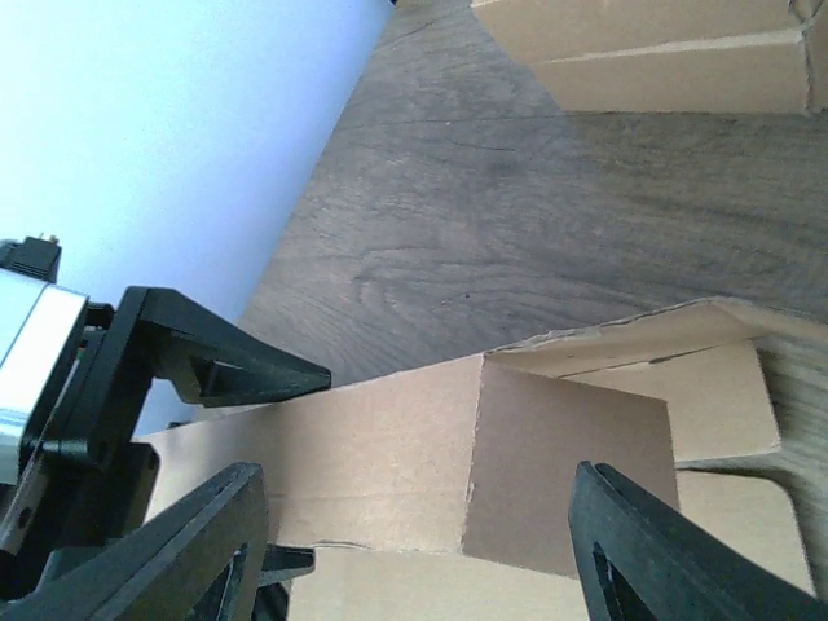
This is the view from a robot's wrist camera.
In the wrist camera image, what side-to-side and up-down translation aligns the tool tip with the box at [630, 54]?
0.133 meters right; 0.084 meters up.
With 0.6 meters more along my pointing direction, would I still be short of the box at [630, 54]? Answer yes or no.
No.
